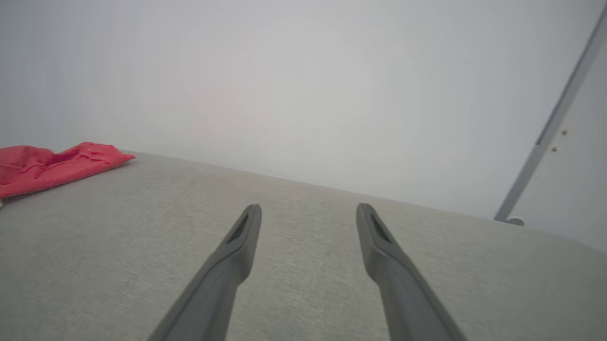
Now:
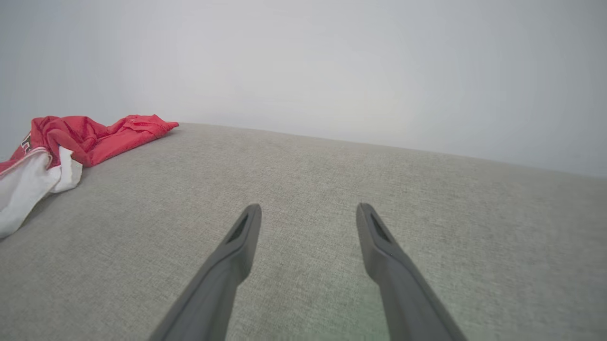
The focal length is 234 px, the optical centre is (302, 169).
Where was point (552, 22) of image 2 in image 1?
[426, 104]
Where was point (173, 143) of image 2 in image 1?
[129, 174]
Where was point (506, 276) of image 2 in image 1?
[359, 275]
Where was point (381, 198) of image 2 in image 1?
[294, 225]
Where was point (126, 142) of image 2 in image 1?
[82, 169]
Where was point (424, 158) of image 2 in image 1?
[333, 196]
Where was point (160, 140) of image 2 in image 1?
[116, 170]
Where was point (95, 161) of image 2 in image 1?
[48, 186]
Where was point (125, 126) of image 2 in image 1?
[81, 154]
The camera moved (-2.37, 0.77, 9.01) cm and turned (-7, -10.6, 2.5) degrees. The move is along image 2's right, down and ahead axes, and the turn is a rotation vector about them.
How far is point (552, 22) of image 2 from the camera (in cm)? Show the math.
Same point in image 1: (426, 104)
Lens distortion: too large to triangulate
Depth by eye ≈ 28.3 cm
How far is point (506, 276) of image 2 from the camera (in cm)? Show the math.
Same point in image 1: (359, 275)
Lens distortion: too large to triangulate
Depth by eye ≈ 14.4 cm
